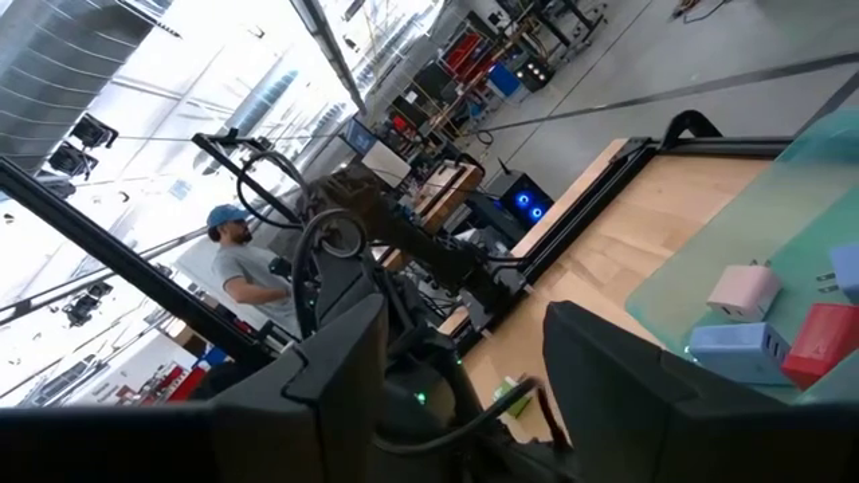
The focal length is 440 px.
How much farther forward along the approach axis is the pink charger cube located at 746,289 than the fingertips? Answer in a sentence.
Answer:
In the gripper's forward direction, the gap from the tips to the pink charger cube located at 746,289 measures 240 mm.
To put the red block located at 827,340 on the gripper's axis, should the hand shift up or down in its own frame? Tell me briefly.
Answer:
Move down.
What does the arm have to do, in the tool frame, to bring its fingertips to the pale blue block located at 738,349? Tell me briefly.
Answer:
Go 227 mm right, 140 mm down and 184 mm forward.
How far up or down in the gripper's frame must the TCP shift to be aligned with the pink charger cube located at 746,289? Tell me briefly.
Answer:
The gripper should go 118 mm down.
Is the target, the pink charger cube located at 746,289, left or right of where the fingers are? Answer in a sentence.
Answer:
Relative to the gripper, the pink charger cube located at 746,289 is on the right.
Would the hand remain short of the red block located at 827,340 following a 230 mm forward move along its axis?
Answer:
no
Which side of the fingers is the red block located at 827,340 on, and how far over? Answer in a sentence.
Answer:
With respect to the gripper tips, the lateral displacement of the red block located at 827,340 is 258 mm right.
